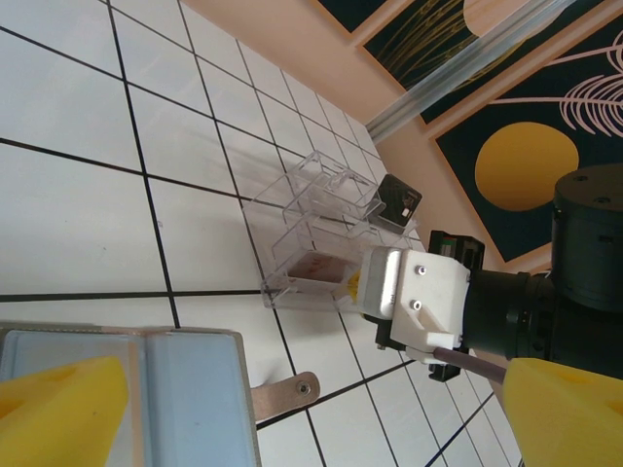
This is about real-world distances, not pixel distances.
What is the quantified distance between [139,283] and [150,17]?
1.049ft

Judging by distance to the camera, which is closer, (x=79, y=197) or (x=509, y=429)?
(x=79, y=197)

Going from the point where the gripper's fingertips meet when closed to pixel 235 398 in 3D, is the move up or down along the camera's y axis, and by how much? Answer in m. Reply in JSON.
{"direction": "down", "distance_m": 0.072}

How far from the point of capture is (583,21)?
70.9 centimetres

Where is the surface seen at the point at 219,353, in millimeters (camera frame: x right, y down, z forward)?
(-60, 78, 255)

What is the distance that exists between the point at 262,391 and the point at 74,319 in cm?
13.5

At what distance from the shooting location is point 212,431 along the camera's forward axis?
226mm

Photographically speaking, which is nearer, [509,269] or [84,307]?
[84,307]

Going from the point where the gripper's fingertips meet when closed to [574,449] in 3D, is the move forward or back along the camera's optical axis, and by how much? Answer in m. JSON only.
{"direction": "back", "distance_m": 0.023}

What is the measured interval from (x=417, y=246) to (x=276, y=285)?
45.4cm

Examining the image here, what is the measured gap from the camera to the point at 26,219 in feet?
0.701

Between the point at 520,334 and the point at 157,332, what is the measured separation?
223 millimetres

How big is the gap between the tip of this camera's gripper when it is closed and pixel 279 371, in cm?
22.5

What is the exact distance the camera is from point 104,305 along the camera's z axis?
224 mm

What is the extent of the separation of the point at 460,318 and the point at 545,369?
17.4 centimetres

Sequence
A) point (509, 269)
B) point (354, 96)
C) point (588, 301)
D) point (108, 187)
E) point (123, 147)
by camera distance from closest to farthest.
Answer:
point (588, 301), point (108, 187), point (123, 147), point (509, 269), point (354, 96)

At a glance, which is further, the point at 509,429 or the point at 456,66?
the point at 456,66

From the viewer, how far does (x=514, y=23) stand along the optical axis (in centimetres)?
75.7

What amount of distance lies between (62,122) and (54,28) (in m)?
0.096

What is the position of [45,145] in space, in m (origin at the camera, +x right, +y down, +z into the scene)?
(-0.170, -0.058, 0.244)

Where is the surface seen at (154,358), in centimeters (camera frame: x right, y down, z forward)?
(-8.9, 7.1, 22.0)

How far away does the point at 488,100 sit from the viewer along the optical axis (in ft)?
2.609

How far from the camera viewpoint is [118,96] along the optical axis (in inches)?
12.49

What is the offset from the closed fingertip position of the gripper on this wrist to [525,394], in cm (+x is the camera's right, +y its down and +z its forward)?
(4.7, 0.2, -0.8)

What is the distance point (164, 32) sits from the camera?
1.375 ft

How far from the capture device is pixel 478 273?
0.262 metres

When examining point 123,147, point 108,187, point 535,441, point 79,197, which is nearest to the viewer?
point 535,441
